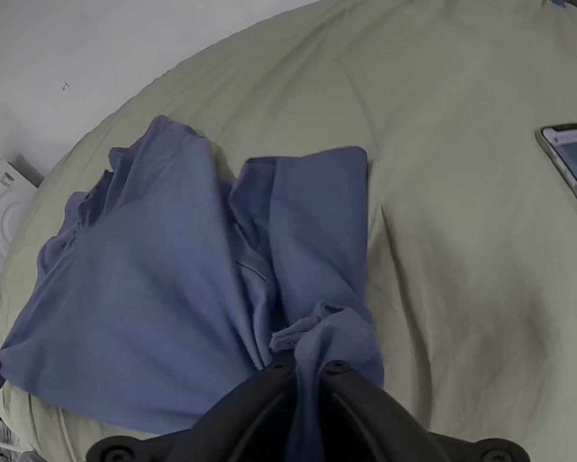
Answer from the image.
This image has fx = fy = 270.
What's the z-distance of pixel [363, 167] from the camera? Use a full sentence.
In camera coordinates, pixel [363, 167] has a depth of 18.2 cm.
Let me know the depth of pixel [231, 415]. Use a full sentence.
The picture puts pixel [231, 415] at a depth of 6.3 cm.
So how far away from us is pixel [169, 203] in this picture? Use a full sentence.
The camera's distance to pixel [169, 203] comes out to 23.7 cm.
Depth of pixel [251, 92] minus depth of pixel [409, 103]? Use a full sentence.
The additional distance from the camera to pixel [251, 92], beyond pixel [409, 103], is 12.5 cm.
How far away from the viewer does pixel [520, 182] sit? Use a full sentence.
From the viewpoint of this photo, pixel [520, 182] is 13.1 cm away.
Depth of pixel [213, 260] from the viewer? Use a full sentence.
Along the camera's viewing axis, pixel [213, 260] is 18.1 cm out.
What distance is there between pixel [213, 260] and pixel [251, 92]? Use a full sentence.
The distance from pixel [213, 260] to pixel [251, 92] is 25.6 cm.
